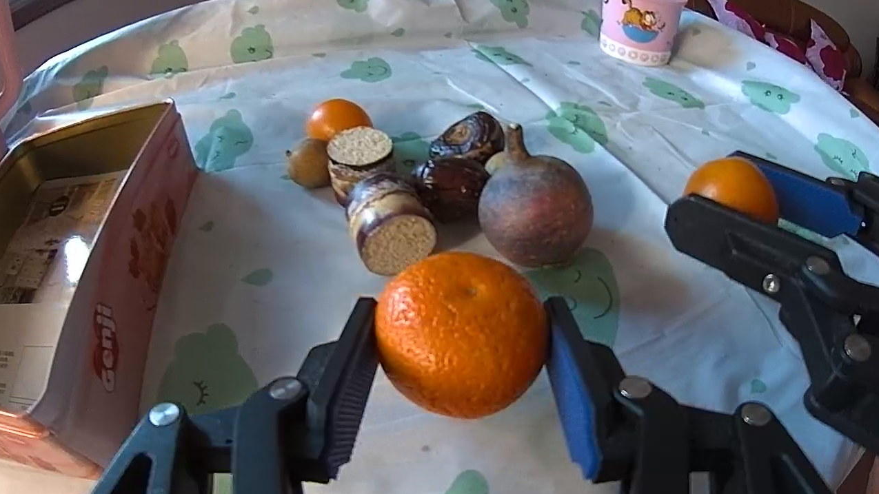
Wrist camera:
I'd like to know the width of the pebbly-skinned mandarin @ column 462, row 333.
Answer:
From the image, the width of the pebbly-skinned mandarin @ column 462, row 333 is estimated at 43 mm.
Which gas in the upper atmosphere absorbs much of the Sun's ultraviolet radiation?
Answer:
Ozone absorbs much of the Sun's ultraviolet radiation.
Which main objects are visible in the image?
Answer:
Two grippers, assorted fruit, cork-like pieces, a tin, a cup and a tablecloth
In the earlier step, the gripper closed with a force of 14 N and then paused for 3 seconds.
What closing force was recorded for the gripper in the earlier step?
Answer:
The recorded closing force was 14 N.
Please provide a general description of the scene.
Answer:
A black gripper holds an orange citrus fruit above a table covered with a white cloth printed with green shapes. Several smaller items, including a purplish round fruit with a stem and dark brown pieces, lie behind it, and an open pink tin stands at the left. A second gripper at the right holds a small orange fruit, and a pink cup stands near the far edge.
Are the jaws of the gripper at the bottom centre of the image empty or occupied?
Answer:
The jaws are occupied by an orange citrus fruit.
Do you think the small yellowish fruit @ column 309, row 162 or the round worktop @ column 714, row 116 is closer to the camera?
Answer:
Of the two, the small yellowish fruit @ column 309, row 162 and the round worktop @ column 714, row 116, the one nearest the camera is the small yellowish fruit.
